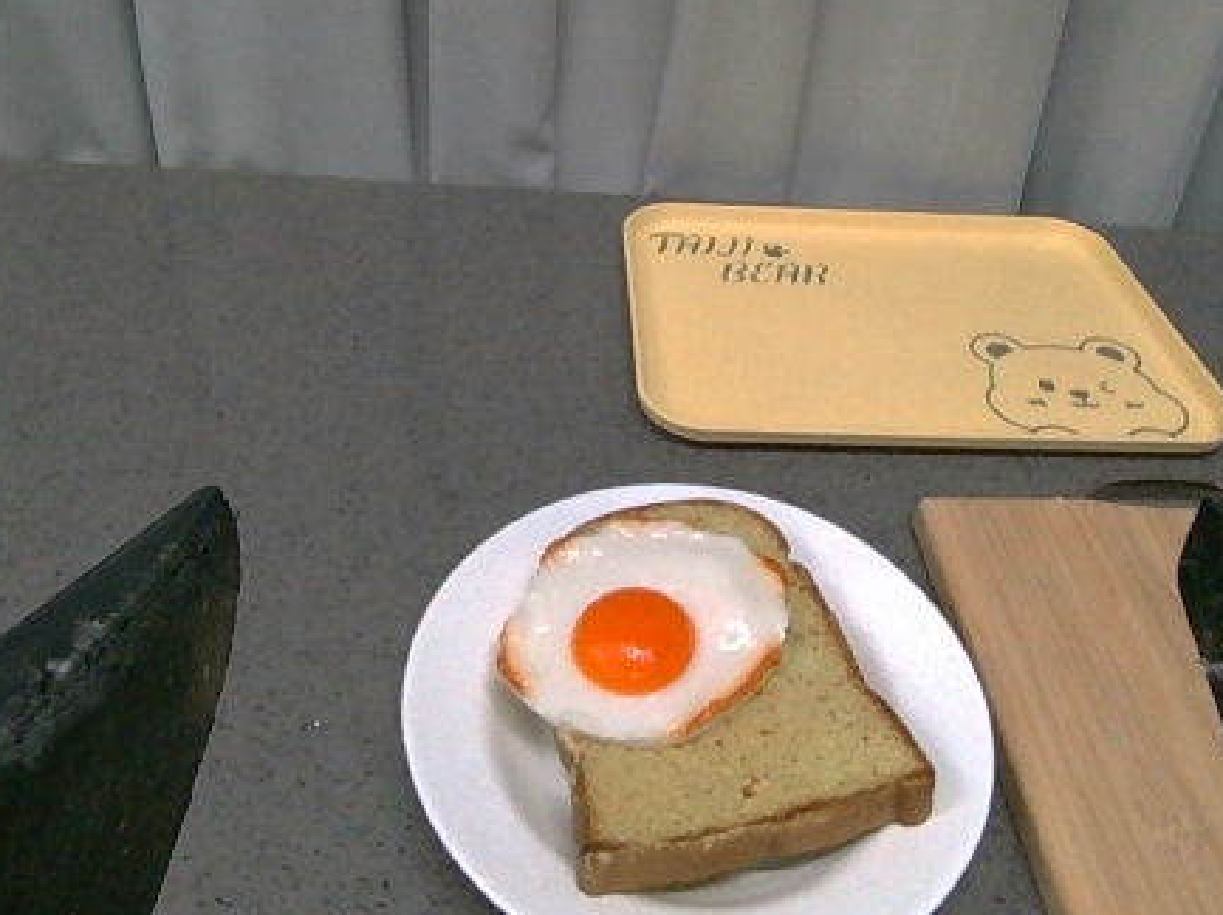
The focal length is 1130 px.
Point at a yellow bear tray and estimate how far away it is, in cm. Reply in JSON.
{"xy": [783, 323], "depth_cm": 63.8}
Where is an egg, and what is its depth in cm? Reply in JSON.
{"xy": [645, 625], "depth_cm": 36.5}
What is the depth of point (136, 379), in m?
0.56
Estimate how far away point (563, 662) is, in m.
0.37
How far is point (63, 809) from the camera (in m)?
0.07
